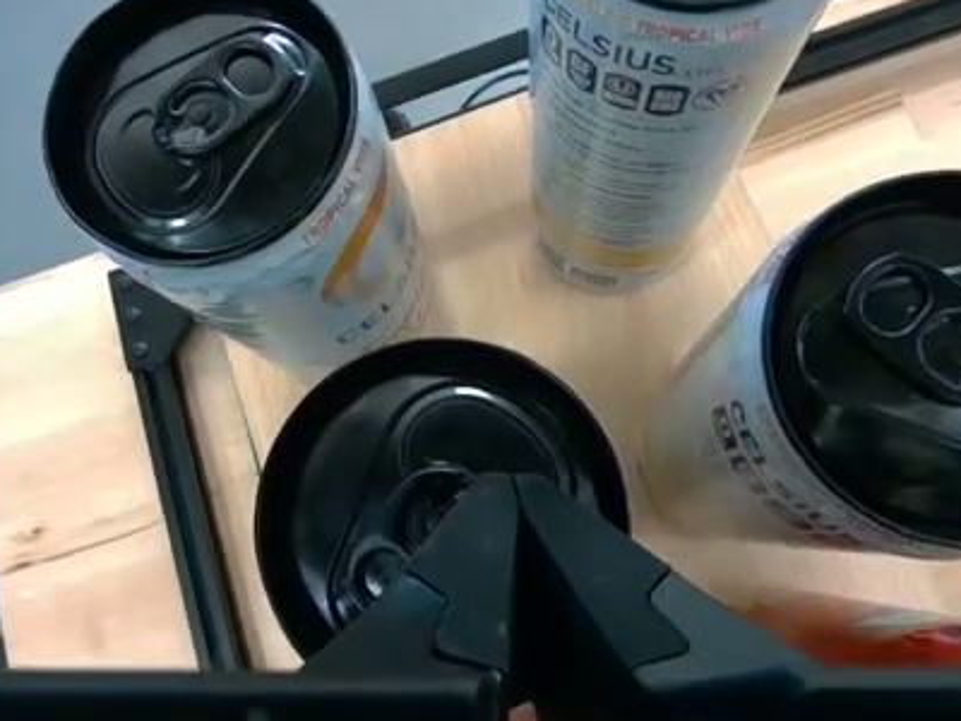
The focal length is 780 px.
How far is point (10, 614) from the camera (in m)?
0.43
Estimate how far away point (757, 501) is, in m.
0.14
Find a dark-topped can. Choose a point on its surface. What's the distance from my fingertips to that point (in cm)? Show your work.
Where the fingertips would meet: pixel (517, 513), depth: about 11.0 cm
Dark-topped can: pixel (923, 404), depth: about 10.7 cm
Ahead = object depth - fingertip depth = 10.7 - 11.0 = -0.3 cm
Right of the fingertips: about 5.6 cm
Down from the fingertips: about -1.5 cm
Distance = sqrt(ahead^2 + right^2 + down^2) = sqrt((-0.3)^2 + 5.6^2 + (-1.5)^2) = 5.8 cm
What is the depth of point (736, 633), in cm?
6.2
